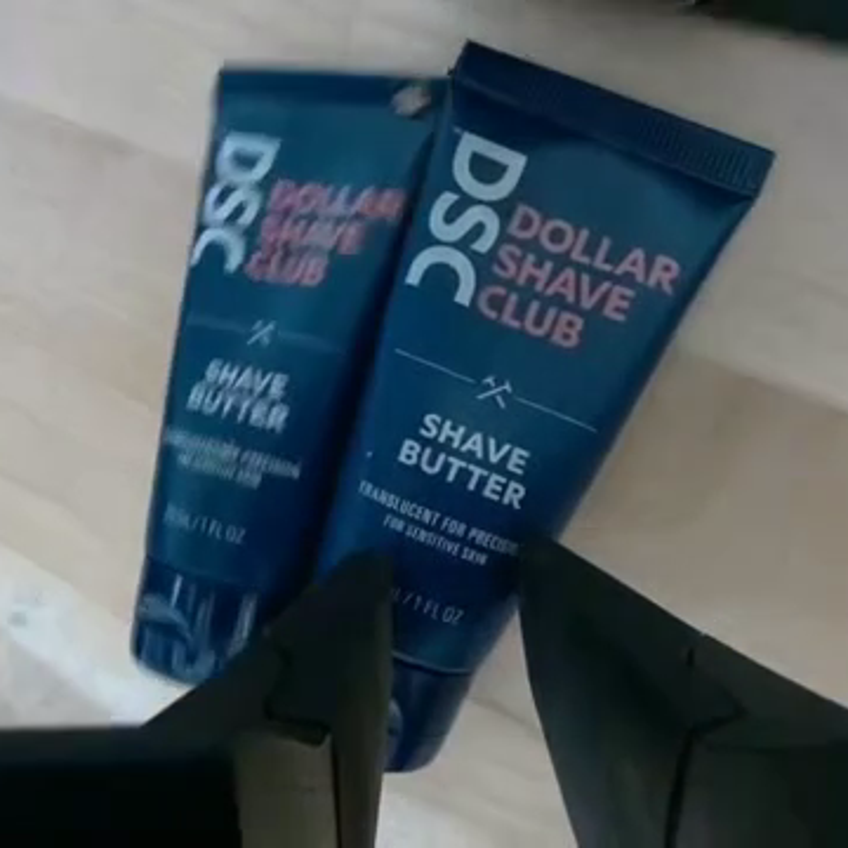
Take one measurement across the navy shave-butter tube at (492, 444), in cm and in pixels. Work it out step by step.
True size ≈ 9.0 cm
Opposite edges: (391, 721), (619, 97)
Size in pixels = sqrt((619 - 391)^2 + (721 - 97)^2) = 664 px
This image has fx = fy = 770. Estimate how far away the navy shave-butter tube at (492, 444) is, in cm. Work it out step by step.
Depth = focal length * true size / size in pixels = 770 * 9.0 / 664 = 10.4 cm
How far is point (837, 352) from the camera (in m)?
0.101
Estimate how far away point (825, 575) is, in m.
0.106
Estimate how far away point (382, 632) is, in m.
0.085
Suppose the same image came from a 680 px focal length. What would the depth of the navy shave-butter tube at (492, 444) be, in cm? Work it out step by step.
Depth = focal length * true size / size in pixels = 680 * 9.0 / 664 = 9.2 cm
